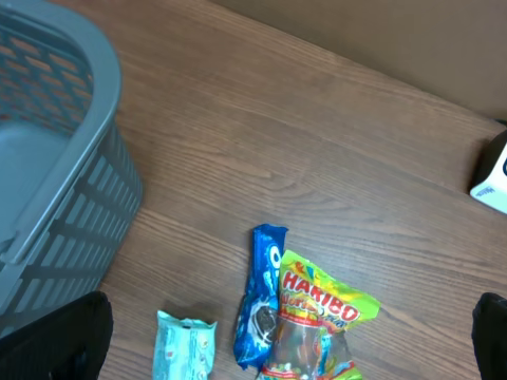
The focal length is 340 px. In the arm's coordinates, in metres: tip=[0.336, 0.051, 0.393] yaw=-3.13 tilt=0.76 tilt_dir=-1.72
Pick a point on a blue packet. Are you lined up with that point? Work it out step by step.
Blue packet: pixel (257, 320)
Spot straight below the gripper: (241, 298)
Gap right in the image ≈ 0.020 m
Gap up in the image ≈ -0.027 m
Image right, in the arm's axes = (cos(yaw), sin(yaw)) = (cos(-3.13), sin(-3.13)) = (-1.000, -0.012)
Image up, in the arm's axes = (-sin(yaw), cos(yaw)) = (0.012, -1.000)
Move = gap right × image right + gap up × image up = 0.020 × (-1.000, -0.012) + (-0.027) × (0.012, -1.000) = (-0.020, 0.027) m
Goal = tip + move = (0.336, 0.051) + (-0.020, 0.027) = (0.316, 0.078) m
Distance to move = √((-0.020)² + 0.027²) = 0.034 m
Lined up (within 0.02 m)? 0.034 ≥ 0.02, so no
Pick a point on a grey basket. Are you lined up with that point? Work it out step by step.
Grey basket: pixel (45, 190)
Spot straight below the gripper: (241, 298)
Gap right in the image ≈ -0.137 m
Gap up in the image ≈ 0.068 m
Image right, in the arm's axes = (cos(yaw), sin(yaw)) = (cos(-3.13), sin(-3.13)) = (-1.000, -0.012)
Image up, in the arm's axes = (-sin(yaw), cos(yaw)) = (0.012, -1.000)
Move = gap right × image right + gap up × image up = -0.137 × (-1.000, -0.012) + 0.068 × (0.012, -1.000) = (0.138, -0.066) m
Goal = tip + move = (0.336, 0.051) + (0.138, -0.066) = (0.474, -0.015) m
Distance to move = √(0.138² + (-0.066)²) = 0.153 m
Lined up (within 0.02 m)? 0.153 ≥ 0.02, so no
